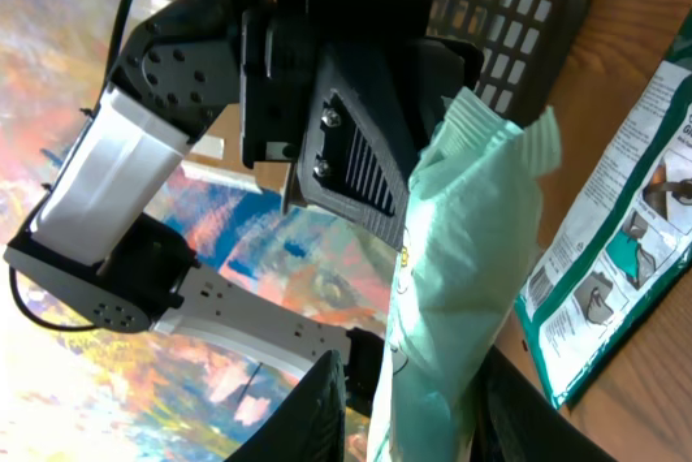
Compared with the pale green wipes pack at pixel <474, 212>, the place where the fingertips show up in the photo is lower.
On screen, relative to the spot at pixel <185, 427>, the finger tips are higher.
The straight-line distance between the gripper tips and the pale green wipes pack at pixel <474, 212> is 4.5 cm.
